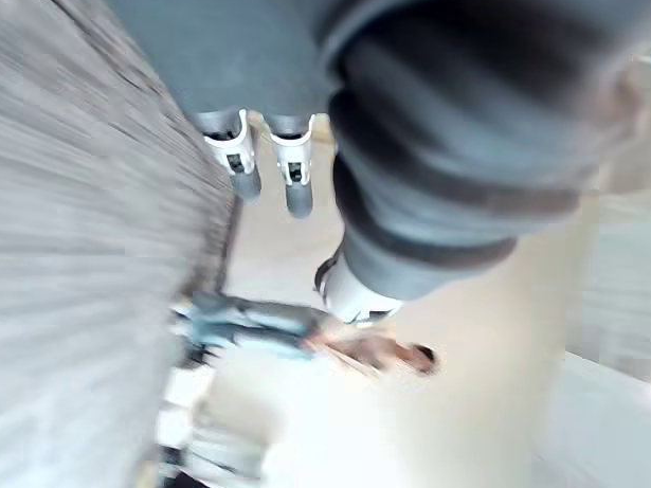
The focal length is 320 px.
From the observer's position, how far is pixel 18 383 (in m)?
0.916

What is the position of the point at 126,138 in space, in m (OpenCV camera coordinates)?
(-0.681, -0.362, 1.130)

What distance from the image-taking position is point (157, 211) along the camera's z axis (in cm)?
140.4

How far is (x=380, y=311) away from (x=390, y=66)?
18.0 centimetres

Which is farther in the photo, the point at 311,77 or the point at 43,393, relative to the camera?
the point at 43,393

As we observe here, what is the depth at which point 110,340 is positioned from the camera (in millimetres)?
1288

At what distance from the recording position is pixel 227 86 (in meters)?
0.090

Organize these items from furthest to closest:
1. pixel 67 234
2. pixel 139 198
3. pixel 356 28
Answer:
pixel 139 198 → pixel 67 234 → pixel 356 28

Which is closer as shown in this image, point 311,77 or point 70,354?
point 311,77

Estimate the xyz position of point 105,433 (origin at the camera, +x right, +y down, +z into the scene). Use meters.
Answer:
(-0.950, 0.820, 1.393)

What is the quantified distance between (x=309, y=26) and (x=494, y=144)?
0.053 meters

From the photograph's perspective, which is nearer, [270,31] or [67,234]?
[270,31]

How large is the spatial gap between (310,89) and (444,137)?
3.7 cm

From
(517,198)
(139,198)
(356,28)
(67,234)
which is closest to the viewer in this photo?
(356,28)

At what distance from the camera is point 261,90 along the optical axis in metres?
0.089

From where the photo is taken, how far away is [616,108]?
0.272ft

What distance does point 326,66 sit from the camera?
0.070 m

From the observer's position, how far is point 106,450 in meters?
1.433

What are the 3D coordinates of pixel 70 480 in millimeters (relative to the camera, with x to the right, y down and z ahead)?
(-980, 908, 1224)

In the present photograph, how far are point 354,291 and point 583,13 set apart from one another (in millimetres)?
161

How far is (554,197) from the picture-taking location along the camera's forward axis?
0.341ft

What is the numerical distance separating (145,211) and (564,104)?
149.0cm

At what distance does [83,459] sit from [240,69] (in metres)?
1.777
